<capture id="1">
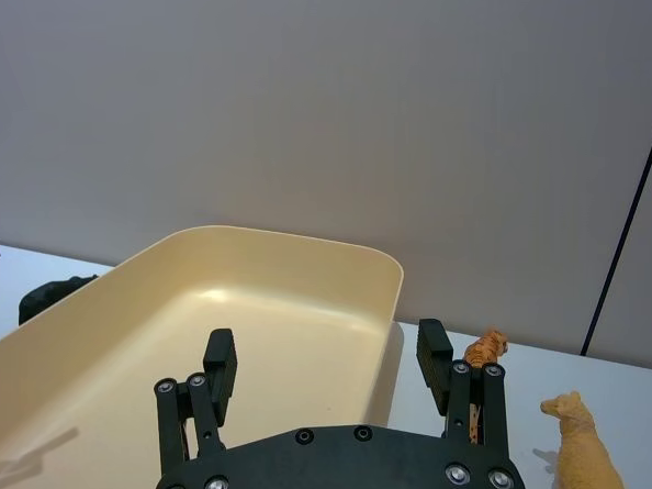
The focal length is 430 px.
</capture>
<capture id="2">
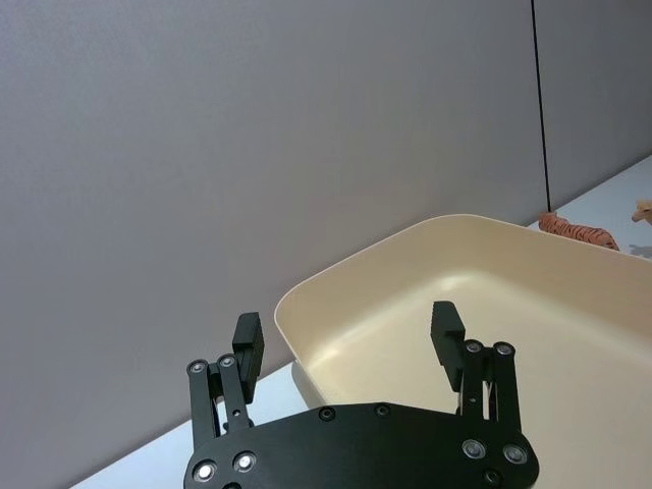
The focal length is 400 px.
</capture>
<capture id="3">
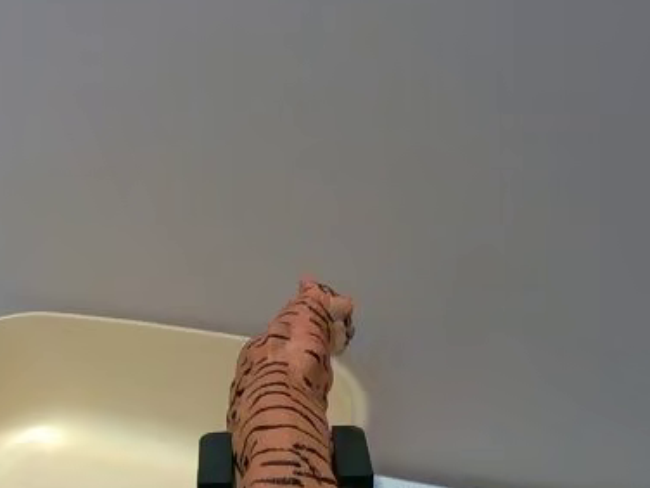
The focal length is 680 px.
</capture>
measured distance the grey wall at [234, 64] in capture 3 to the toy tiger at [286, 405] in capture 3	0.184 metres
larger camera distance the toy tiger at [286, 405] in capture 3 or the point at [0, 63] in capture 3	the point at [0, 63] in capture 3
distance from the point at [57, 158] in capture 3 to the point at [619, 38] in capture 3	0.260 metres
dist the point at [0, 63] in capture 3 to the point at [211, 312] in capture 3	0.163 metres
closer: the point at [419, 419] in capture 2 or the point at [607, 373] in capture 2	the point at [419, 419] in capture 2
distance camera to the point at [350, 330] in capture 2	0.418 metres
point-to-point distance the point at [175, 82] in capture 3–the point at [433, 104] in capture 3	0.115 metres
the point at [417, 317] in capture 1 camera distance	0.466 metres
